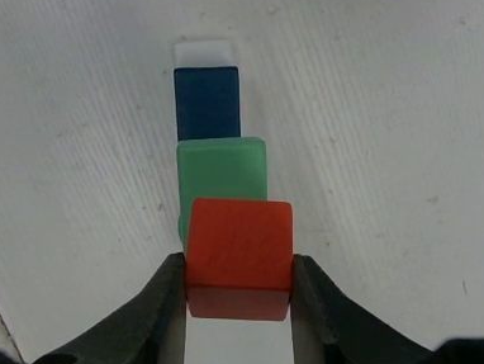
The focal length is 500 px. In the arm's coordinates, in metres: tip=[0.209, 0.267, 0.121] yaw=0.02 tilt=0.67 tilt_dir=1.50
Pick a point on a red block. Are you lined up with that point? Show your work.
Red block: at (240, 255)
Spot straight below the gripper: (243, 253)
Offset right in the image ≈ -0.001 m
Offset up in the image ≈ 0.002 m
Image right, in the arm's axes = (cos(yaw), sin(yaw)) = (cos(0.02), sin(0.02)) = (1.000, 0.020)
Image up, in the arm's axes = (-sin(yaw), cos(yaw)) = (-0.020, 1.000)
Move = offset right × image right + offset up × image up = -0.001 × (1.000, 0.020) + 0.002 × (-0.020, 1.000) = (-0.001, 0.002) m
Goal = tip + move = (0.209, 0.267) + (-0.001, 0.002) = (0.208, 0.269) m
Distance to move = √((-0.001)² + 0.002²) = 0.002 m
Lined up (within 0.02 m)? 0.002 < 0.02, so yes
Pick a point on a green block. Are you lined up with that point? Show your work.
Green block: at (217, 166)
Spot straight below the gripper: (243, 253)
Offset right in the image ≈ -0.007 m
Offset up in the image ≈ 0.024 m
Image right, in the arm's axes = (cos(yaw), sin(yaw)) = (cos(0.02), sin(0.02)) = (1.000, 0.020)
Image up, in the arm's axes = (-sin(yaw), cos(yaw)) = (-0.020, 1.000)
Move = offset right × image right + offset up × image up = -0.007 × (1.000, 0.020) + 0.024 × (-0.020, 1.000) = (-0.007, 0.024) m
Goal = tip + move = (0.209, 0.267) + (-0.007, 0.024) = (0.202, 0.291) m
Distance to move = √((-0.007)² + 0.024²) = 0.025 m
Lined up (within 0.02 m)? 0.025 ≥ 0.02, so no
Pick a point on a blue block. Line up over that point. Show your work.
Blue block: at (208, 105)
Spot straight below the gripper: (243, 253)
Offset right in the image ≈ -0.010 m
Offset up in the image ≈ 0.039 m
Image right, in the arm's axes = (cos(yaw), sin(yaw)) = (cos(0.02), sin(0.02)) = (1.000, 0.020)
Image up, in the arm's axes = (-sin(yaw), cos(yaw)) = (-0.020, 1.000)
Move = offset right × image right + offset up × image up = -0.010 × (1.000, 0.020) + 0.039 × (-0.020, 1.000) = (-0.011, 0.039) m
Goal = tip + move = (0.209, 0.267) + (-0.011, 0.039) = (0.198, 0.306) m
Distance to move = √((-0.011)² + 0.039²) = 0.041 m
Lined up before moving (within 0.02 m)? 0.041 ≥ 0.02, so no
